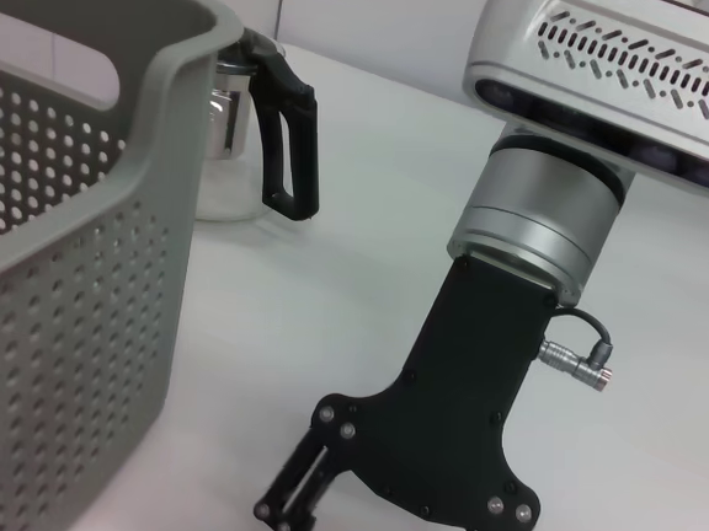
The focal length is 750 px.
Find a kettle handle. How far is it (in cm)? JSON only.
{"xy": [277, 91], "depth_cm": 47.6}
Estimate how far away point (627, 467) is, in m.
0.42
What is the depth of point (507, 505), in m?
0.25
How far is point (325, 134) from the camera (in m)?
0.71
